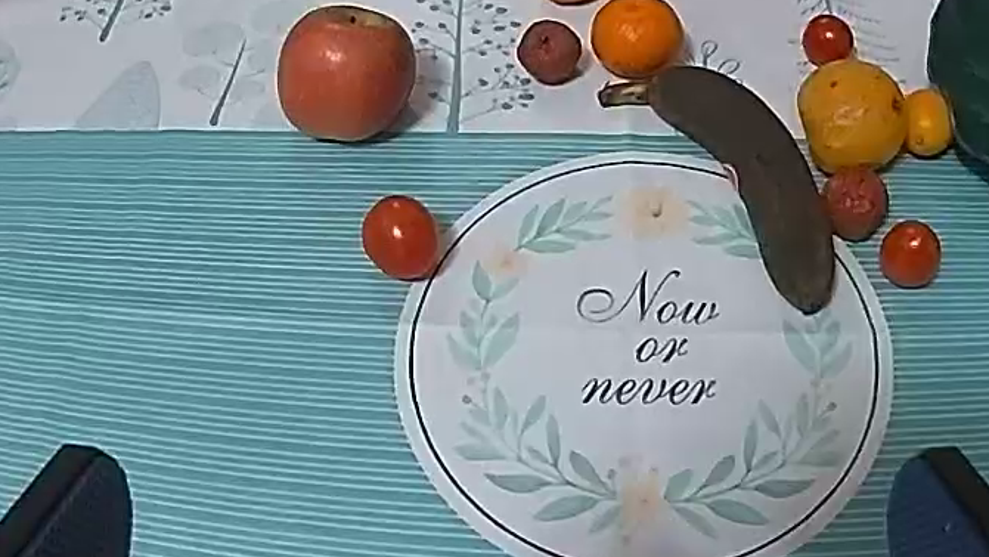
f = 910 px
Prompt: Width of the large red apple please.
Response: approximately 6.4 centimeters

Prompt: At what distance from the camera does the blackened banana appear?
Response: approximately 40.3 centimeters

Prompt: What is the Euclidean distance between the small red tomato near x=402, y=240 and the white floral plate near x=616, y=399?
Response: approximately 11.0 centimeters

